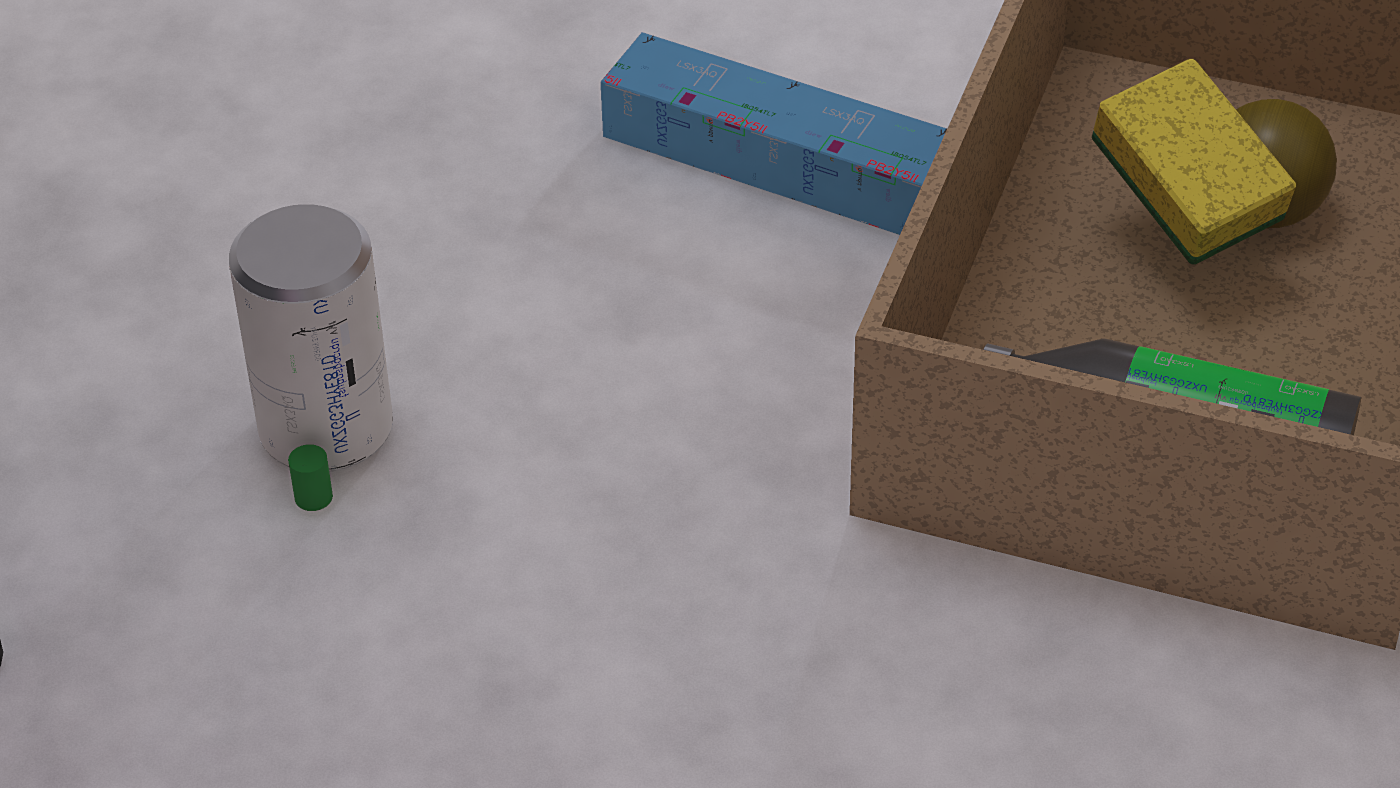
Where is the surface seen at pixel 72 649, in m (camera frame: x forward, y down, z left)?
(1.369, 0.117, 0.288)

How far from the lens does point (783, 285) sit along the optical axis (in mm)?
1532

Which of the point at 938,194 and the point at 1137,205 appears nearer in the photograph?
the point at 938,194

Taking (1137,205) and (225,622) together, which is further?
(1137,205)

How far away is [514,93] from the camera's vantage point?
1642 mm

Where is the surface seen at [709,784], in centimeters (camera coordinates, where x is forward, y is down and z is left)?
(131.0, 17.2, -0.4)

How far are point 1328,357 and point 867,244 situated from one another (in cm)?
24.3

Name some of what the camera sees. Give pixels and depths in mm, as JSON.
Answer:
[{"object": "sponge", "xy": [1193, 161], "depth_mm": 1474}, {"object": "can", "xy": [312, 333], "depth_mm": 1373}]

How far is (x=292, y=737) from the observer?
1.332m

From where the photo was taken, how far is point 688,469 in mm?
1443

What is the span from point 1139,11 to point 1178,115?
154mm

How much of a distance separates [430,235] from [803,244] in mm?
195

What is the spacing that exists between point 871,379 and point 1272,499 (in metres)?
0.186

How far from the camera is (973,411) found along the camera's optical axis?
134.3 cm

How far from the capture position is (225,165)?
160.4 centimetres

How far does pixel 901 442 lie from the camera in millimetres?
1373

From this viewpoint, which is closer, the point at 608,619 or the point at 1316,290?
the point at 608,619

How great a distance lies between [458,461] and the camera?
1449 mm
